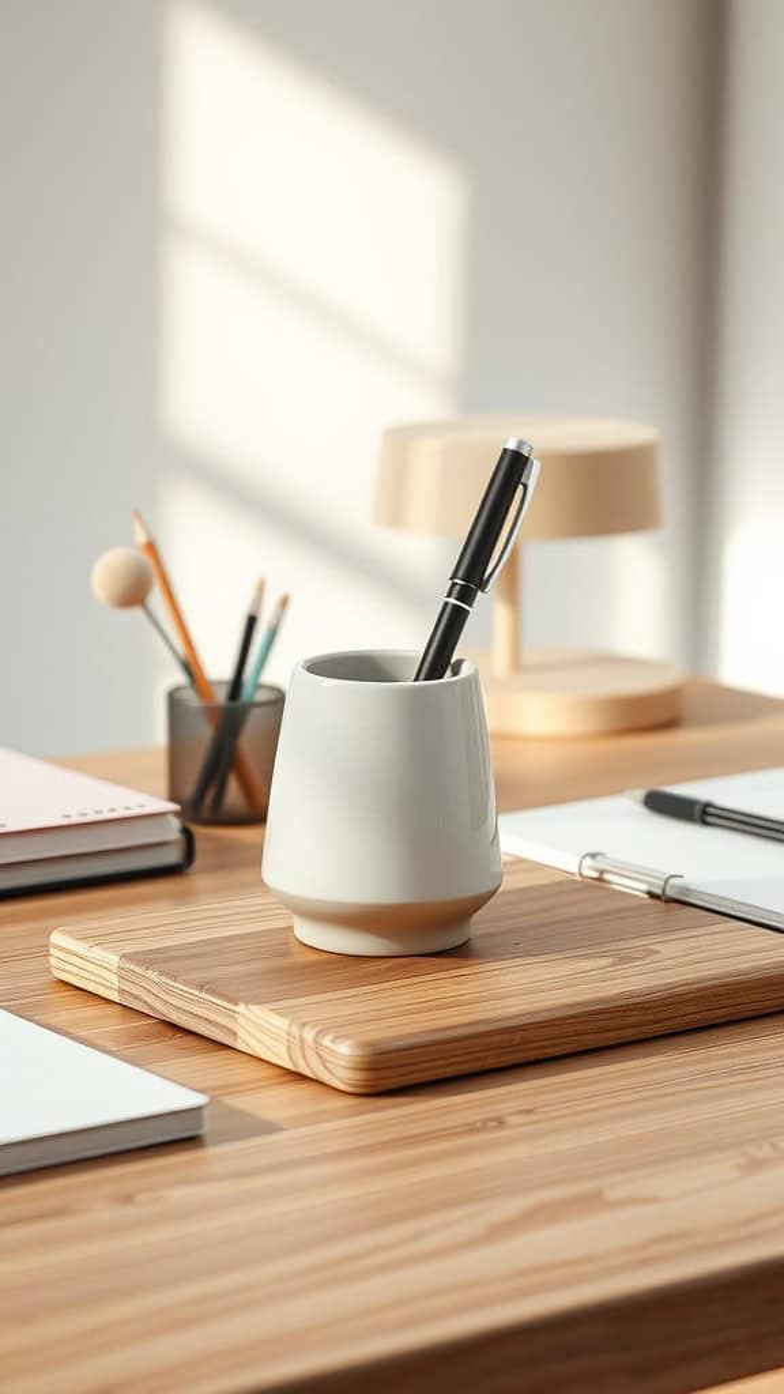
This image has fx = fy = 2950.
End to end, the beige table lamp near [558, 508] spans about 0.2 m.
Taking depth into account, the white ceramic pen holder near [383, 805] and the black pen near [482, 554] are 0.1 m apart.
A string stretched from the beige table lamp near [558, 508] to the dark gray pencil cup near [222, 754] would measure 0.3 m.
